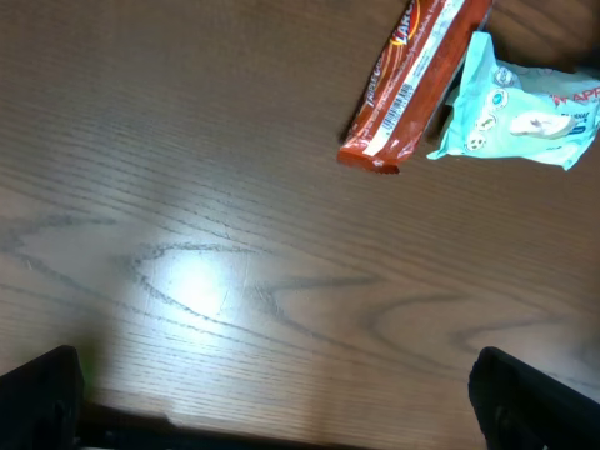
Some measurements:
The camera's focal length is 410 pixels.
Gripper-to-teal packet alignment offset, please.
right by 16.4 centimetres / up by 2.4 centimetres
Ignoring left-right and up-down, how far ahead of the fingers along the approach axis is the teal packet?
19.5 centimetres
